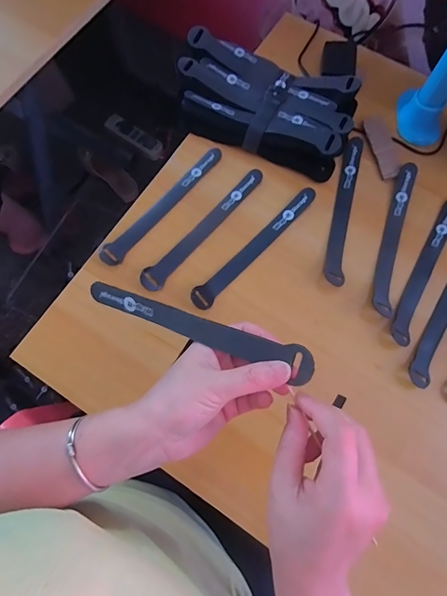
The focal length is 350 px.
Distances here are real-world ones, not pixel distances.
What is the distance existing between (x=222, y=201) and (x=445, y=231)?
0.272m

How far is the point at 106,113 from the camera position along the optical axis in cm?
105.6

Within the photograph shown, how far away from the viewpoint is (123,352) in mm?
395

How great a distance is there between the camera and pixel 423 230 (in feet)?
1.403

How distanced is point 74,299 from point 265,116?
314mm

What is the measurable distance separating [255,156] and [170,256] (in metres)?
0.172

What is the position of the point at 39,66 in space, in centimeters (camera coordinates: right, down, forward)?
(-24.0, -30.3, 46.2)

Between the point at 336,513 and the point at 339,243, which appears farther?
the point at 339,243

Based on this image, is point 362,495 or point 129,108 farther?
point 129,108

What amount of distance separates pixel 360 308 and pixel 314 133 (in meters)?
0.211

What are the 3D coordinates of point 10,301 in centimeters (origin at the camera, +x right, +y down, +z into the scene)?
(-47.2, 0.7, 78.0)

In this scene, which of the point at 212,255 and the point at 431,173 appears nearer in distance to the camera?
the point at 212,255

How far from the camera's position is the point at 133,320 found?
1.314ft

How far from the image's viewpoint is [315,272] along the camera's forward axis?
41.1 centimetres

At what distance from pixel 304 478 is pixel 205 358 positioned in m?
0.105

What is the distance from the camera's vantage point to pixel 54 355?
38.4cm

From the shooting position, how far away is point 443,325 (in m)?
0.393

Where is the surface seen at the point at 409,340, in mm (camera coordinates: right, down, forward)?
(198, 45, 376)

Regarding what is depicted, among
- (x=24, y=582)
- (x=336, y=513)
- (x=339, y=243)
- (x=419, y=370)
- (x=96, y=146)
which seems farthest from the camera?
(x=96, y=146)

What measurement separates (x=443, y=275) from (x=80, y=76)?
103.7 centimetres

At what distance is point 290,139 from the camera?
420mm

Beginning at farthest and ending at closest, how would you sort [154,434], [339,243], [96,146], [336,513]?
[96,146] → [339,243] → [154,434] → [336,513]

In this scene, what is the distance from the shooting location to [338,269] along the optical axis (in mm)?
400
